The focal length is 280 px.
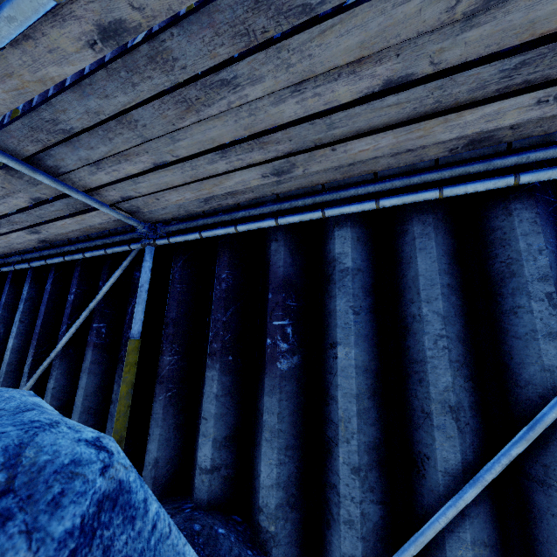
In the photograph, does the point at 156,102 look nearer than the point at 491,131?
Yes

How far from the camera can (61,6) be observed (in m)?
0.93

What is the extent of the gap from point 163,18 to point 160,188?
1136mm

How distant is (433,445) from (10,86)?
2636 millimetres

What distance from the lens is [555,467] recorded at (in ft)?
4.16

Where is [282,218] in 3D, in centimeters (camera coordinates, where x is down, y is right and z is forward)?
(-44, 3, 203)

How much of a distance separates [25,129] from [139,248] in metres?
1.35

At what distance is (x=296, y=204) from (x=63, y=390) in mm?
2986

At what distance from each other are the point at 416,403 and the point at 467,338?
0.47 meters

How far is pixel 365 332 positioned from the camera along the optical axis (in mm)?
1786

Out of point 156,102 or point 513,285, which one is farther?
point 513,285

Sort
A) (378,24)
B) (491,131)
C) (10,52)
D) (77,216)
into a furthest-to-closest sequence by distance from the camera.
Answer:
1. (77,216)
2. (491,131)
3. (10,52)
4. (378,24)

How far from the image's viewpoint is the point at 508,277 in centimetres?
155

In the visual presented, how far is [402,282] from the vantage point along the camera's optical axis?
179 cm

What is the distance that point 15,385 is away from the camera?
326 centimetres

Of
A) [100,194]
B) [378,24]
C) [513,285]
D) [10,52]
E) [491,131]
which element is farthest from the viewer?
[100,194]

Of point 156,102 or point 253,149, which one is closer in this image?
point 156,102

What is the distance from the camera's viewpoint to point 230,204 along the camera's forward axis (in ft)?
7.07

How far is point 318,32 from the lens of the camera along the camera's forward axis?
99 cm

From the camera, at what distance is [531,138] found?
150 centimetres

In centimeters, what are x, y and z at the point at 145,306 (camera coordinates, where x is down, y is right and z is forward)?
(27, -126, 266)

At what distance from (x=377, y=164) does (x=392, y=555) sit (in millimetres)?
2174

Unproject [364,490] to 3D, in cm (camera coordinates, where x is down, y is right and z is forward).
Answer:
(117, 47, 155)
